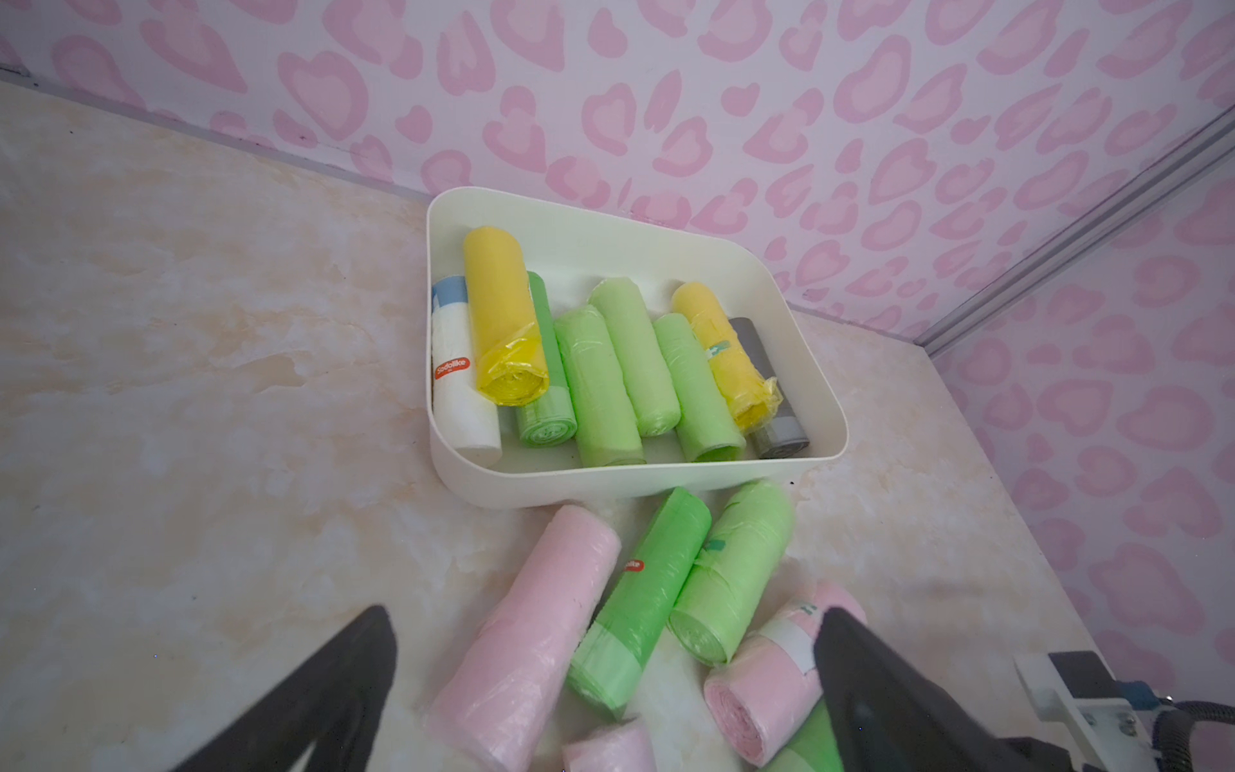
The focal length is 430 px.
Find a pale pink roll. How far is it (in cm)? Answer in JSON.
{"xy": [495, 703], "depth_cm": 21.8}
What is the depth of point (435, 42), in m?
0.381
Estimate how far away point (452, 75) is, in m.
0.401
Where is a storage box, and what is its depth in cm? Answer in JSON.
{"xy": [581, 248], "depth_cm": 44.3}
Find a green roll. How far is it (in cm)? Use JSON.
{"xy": [624, 634], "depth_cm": 26.4}
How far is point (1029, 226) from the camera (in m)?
0.578
